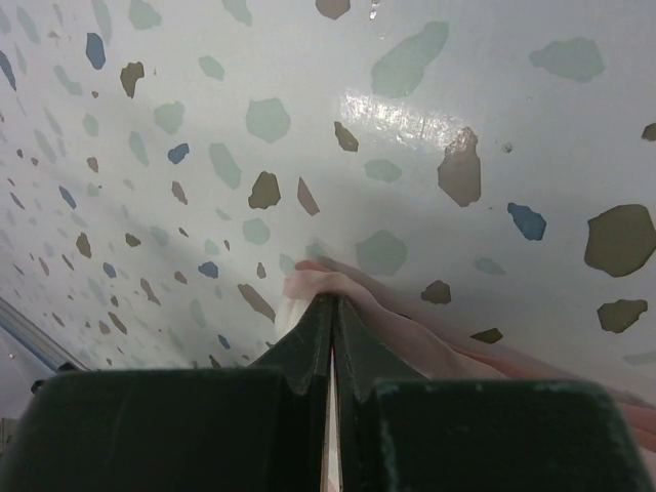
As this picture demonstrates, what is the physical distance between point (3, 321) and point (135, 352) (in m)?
0.326

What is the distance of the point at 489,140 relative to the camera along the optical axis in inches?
3.91

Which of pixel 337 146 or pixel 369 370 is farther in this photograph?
pixel 337 146

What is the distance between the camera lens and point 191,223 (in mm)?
186

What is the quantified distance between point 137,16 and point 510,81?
130 mm

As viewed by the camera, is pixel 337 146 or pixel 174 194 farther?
pixel 174 194

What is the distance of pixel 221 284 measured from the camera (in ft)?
0.645

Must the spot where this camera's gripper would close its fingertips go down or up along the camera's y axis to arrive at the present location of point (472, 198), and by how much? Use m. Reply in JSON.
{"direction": "up", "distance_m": 0.032}

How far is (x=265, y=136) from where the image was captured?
0.137m

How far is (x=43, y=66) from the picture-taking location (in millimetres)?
190

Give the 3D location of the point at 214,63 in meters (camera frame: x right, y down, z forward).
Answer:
(-0.041, -0.063, 0.134)

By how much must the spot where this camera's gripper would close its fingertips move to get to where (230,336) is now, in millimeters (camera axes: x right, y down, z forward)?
(-56, 28, 67)

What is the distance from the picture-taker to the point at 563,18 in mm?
80

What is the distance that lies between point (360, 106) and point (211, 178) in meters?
0.076

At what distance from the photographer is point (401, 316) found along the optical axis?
5.52 inches

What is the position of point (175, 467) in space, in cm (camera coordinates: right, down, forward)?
(-1.2, 1.6, 2.9)

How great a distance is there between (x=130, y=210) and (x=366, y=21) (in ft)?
0.535

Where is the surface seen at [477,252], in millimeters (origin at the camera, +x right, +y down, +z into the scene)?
(40, 0, 115)

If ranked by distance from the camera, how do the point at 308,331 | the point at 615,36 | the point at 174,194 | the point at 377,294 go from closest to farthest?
the point at 615,36, the point at 308,331, the point at 377,294, the point at 174,194

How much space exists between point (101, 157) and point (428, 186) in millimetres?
171

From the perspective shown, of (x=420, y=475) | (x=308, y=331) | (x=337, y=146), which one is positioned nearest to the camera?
(x=420, y=475)

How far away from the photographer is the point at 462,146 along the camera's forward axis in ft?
0.339

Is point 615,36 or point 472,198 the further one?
point 472,198

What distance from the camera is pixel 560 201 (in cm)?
9.7

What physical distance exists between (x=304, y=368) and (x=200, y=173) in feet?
0.372

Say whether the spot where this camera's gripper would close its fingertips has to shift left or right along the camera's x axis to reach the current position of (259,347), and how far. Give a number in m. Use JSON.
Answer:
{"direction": "left", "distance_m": 0.037}

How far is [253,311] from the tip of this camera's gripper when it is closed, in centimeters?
5.8
